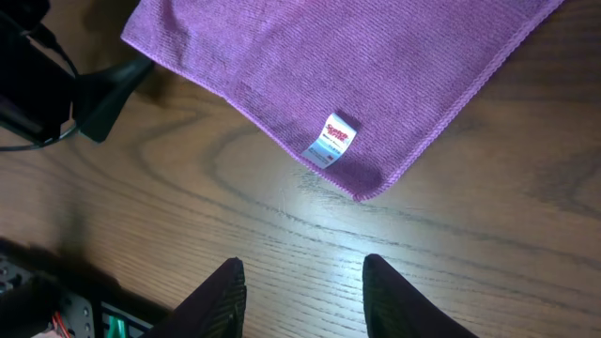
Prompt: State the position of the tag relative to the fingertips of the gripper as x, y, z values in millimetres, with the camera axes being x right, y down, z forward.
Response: (18, -46, 111)

